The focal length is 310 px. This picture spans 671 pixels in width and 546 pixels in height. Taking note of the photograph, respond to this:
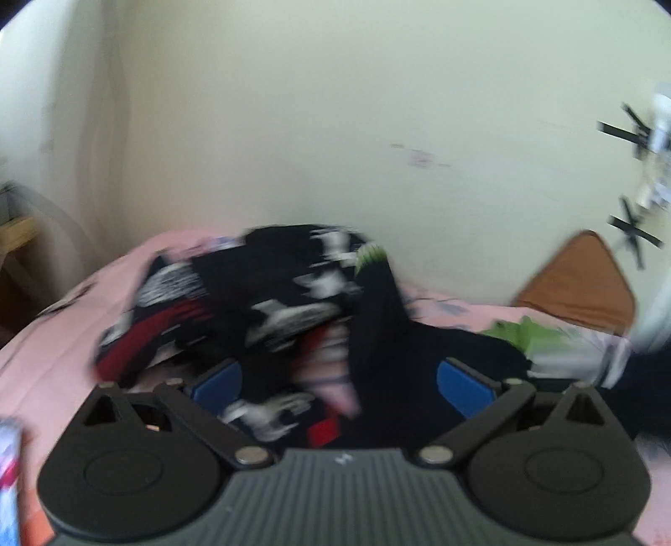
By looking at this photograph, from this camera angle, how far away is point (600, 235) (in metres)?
0.44

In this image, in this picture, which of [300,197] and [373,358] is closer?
[373,358]

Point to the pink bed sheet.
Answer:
(63, 328)

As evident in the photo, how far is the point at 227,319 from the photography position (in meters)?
0.23

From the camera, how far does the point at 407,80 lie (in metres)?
0.38

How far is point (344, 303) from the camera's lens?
0.30 meters

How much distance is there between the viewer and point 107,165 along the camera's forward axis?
1.476 ft

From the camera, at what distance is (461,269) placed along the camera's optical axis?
1.618 ft

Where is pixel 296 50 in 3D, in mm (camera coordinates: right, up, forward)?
(-64, 339, 364)

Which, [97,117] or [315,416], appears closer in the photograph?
[315,416]

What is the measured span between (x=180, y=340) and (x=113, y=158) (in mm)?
476

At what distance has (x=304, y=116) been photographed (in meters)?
0.41

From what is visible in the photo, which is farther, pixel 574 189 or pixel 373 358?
pixel 574 189

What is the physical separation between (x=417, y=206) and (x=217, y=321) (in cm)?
34.7

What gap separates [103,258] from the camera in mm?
518

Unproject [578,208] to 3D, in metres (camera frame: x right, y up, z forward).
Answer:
(0.426, 0.131, 0.430)

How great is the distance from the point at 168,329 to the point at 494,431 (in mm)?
223

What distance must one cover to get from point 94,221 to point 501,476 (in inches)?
27.33
